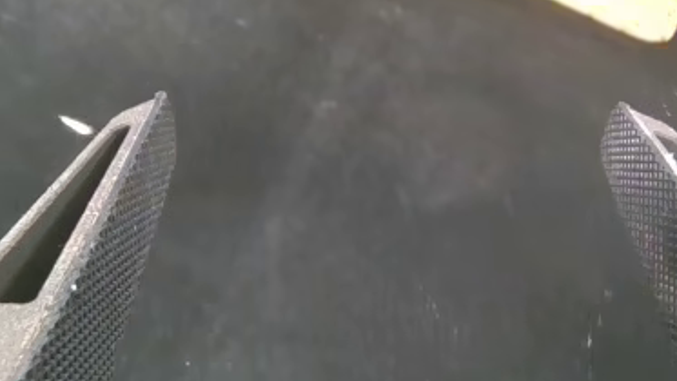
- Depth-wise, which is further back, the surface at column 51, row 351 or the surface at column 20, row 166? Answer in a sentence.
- The surface at column 20, row 166 is deeper.
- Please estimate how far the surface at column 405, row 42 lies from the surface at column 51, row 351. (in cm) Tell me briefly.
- Just about 39.3 centimetres.
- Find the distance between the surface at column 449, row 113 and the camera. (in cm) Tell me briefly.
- 42.4 centimetres.
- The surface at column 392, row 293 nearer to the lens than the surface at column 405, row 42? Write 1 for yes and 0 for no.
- 1
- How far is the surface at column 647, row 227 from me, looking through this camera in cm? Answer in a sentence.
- That's 11.6 centimetres.
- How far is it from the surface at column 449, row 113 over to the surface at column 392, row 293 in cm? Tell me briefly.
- Somewhere around 13.7 centimetres.
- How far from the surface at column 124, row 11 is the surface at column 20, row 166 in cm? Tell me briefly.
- ~13.2 centimetres
